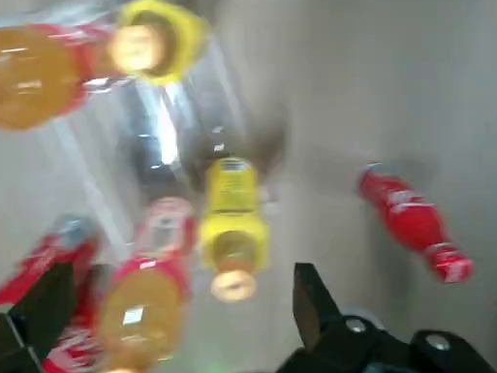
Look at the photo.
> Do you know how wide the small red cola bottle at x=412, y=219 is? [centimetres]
Approximately 5.1 cm
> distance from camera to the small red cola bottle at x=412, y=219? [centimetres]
Approximately 37.0 cm
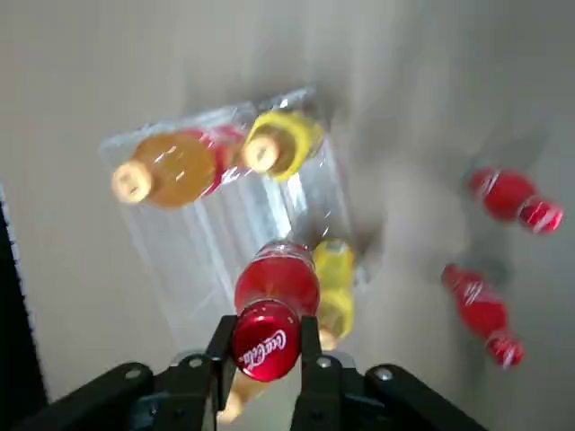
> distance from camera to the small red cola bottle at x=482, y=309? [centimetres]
Approximately 41.8 cm
